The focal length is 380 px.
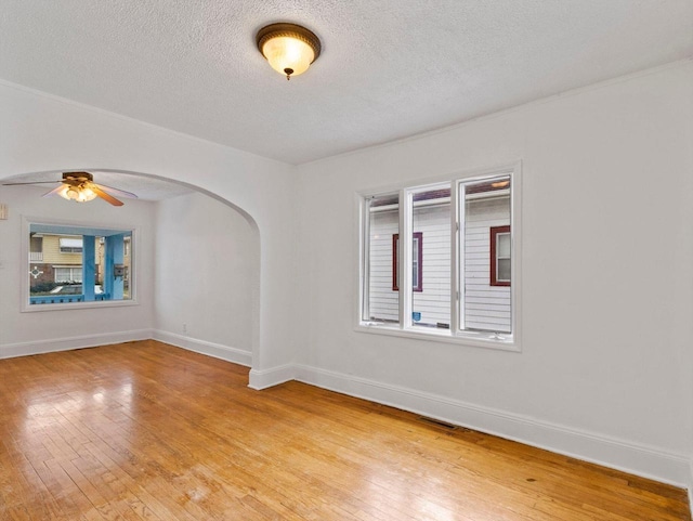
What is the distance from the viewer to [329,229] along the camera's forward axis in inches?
176

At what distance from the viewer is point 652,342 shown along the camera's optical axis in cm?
252

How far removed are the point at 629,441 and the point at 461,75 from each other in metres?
2.73

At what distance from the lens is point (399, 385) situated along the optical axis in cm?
382

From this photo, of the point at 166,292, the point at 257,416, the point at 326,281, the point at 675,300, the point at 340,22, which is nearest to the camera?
the point at 340,22

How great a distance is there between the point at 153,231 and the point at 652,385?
7.65m

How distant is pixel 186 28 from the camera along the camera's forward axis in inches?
81.4

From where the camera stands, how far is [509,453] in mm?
2859

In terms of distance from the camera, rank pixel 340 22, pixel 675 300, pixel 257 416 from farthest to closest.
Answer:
pixel 257 416 → pixel 675 300 → pixel 340 22

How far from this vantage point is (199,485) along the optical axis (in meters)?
2.44

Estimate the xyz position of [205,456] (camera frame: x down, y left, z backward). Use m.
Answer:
(1.45, 1.04, -2.82)

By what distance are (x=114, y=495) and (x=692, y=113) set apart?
4307 mm

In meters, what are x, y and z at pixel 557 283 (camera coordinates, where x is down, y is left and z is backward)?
(0.17, -1.60, -2.90)

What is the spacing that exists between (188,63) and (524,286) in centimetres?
291

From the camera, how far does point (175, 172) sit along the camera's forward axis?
365 cm

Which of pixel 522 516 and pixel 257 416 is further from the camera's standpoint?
pixel 257 416

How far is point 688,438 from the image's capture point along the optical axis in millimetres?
2414

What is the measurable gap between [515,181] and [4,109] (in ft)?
12.5

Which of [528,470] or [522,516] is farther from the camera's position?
[528,470]

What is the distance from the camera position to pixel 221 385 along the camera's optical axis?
4.52 metres

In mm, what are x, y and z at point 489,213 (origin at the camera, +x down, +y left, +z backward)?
(-409, -1261, -3348)

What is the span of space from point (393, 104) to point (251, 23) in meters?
1.33
